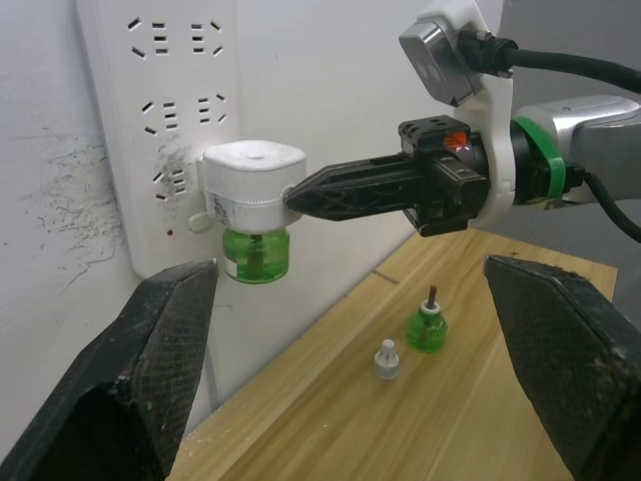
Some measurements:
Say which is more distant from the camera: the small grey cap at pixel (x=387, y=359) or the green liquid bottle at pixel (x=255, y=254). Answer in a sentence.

The small grey cap is the more distant one.

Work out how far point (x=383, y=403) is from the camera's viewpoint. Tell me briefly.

Somewhere near 14.5 inches.

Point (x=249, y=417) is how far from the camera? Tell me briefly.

About 14.2 inches.

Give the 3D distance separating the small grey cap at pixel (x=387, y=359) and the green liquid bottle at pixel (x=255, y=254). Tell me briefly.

About 9.0 inches apart.

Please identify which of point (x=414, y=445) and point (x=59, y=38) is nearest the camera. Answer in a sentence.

Point (x=59, y=38) is closer.

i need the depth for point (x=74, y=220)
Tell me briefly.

Roughly 8.5 inches from the viewpoint.

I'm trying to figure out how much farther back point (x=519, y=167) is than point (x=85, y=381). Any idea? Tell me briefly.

Roughly 5.8 inches.

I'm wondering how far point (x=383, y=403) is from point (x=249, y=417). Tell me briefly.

Roughly 4.9 inches.

